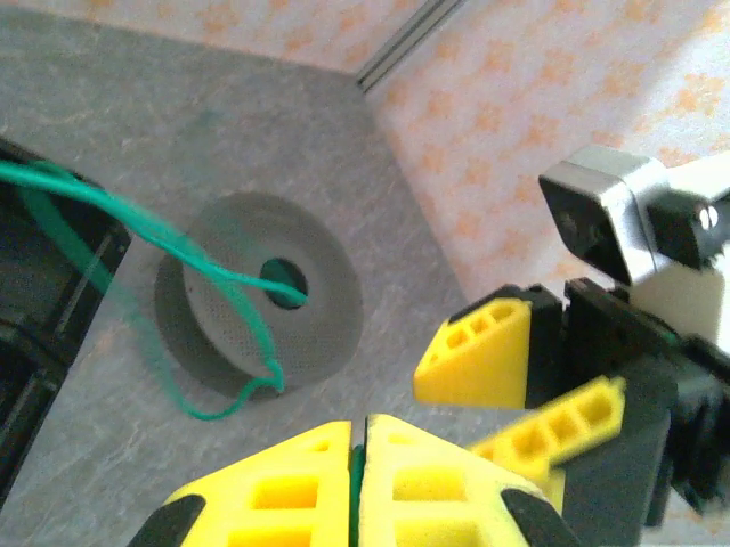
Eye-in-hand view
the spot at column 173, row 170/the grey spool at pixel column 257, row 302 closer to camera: grey spool at pixel column 257, row 302
